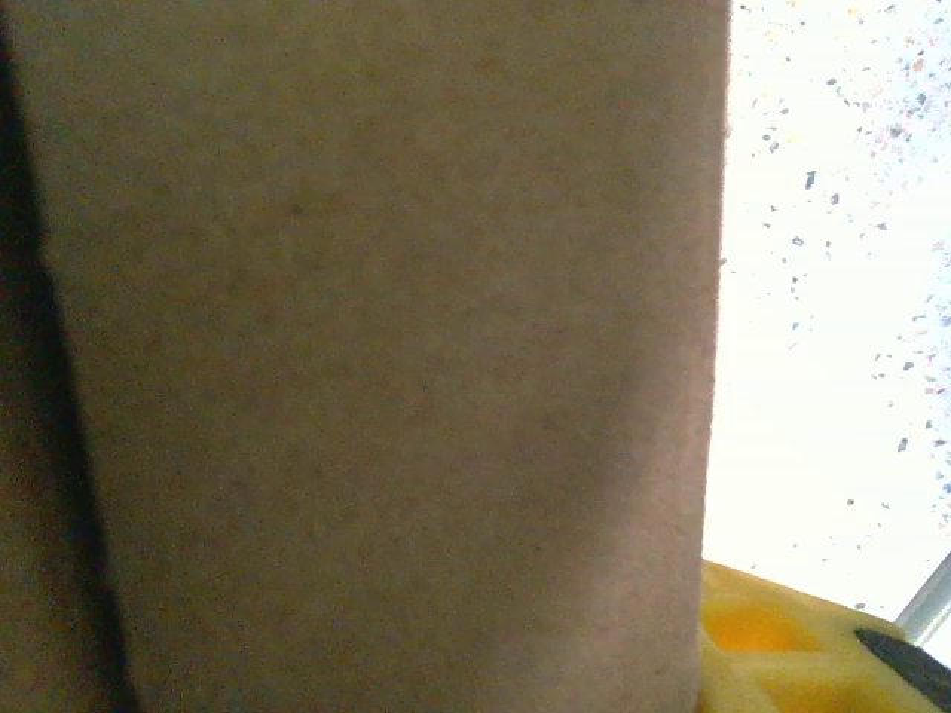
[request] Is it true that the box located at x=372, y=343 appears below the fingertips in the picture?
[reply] No.
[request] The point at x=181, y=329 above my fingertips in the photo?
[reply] Yes.
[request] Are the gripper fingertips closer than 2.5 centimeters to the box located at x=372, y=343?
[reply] No.
